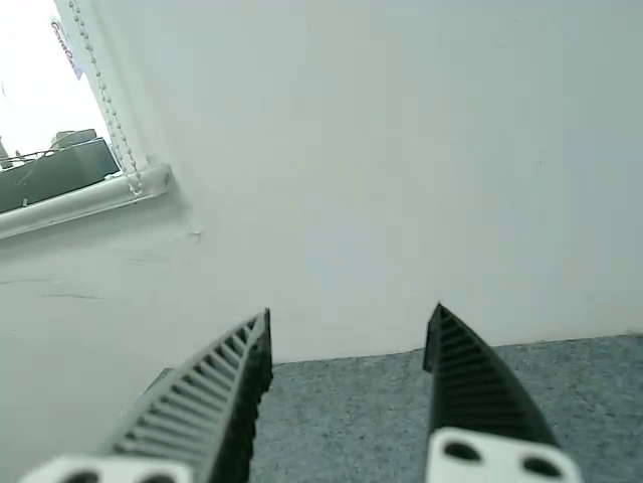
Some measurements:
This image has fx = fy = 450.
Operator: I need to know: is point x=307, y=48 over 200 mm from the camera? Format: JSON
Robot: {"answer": true}
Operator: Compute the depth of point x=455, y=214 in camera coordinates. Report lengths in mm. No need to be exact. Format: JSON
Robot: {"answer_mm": 447}
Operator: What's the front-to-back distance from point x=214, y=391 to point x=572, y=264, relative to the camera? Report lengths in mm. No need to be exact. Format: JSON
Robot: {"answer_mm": 341}
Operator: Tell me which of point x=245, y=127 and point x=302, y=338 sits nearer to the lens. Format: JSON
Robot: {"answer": "point x=245, y=127"}
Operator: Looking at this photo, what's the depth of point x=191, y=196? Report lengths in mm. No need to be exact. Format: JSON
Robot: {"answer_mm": 522}
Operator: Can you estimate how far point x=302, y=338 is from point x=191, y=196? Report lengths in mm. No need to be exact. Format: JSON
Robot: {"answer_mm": 215}
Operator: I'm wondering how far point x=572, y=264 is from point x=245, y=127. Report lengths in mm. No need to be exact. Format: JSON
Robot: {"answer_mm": 350}
